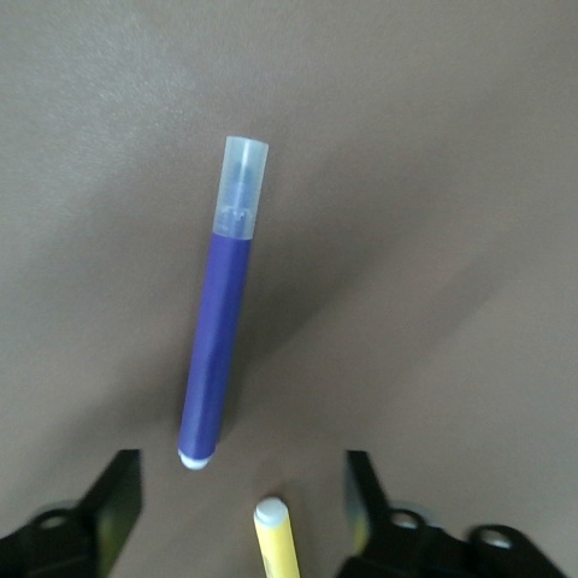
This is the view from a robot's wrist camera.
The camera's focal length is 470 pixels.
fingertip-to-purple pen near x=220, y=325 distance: 5.3 cm
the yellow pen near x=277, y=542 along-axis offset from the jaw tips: 4.2 cm
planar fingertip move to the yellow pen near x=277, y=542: 1.3 cm right / 5.4 cm down
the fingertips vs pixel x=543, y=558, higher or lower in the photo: higher
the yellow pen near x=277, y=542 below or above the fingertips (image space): below
